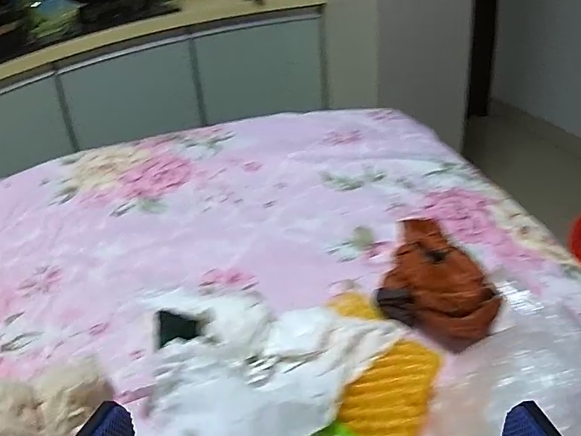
Prompt: Viewed in portrait after a clockwise quarter-turn, does the beige wad lie toward the top or bottom?
Response: top

Prompt: Suppose a toy car drives from the beige wad straight to the photo's left side. Does it have to cross the middle of the photo?
Response: no

